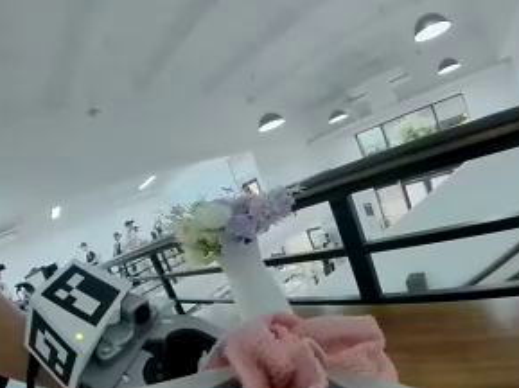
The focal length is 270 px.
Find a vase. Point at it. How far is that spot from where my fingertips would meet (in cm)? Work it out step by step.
Where the fingertips would meet: at (271, 356), depth ≈ 10.7 cm
Vase: at (255, 291), depth ≈ 40.9 cm
Forward = object depth − fingertip depth = 40.9 − 10.7 = 30.2 cm
Right of the fingertips ≈ -4.3 cm
Down from the fingertips ≈ 4.4 cm
Total distance = √(forward² + right² + down²) = √(30.2² + (-4.3)² + 4.4²) = 30.8 cm
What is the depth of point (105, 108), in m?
3.570
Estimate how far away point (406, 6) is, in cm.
363.2
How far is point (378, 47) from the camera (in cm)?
477.4
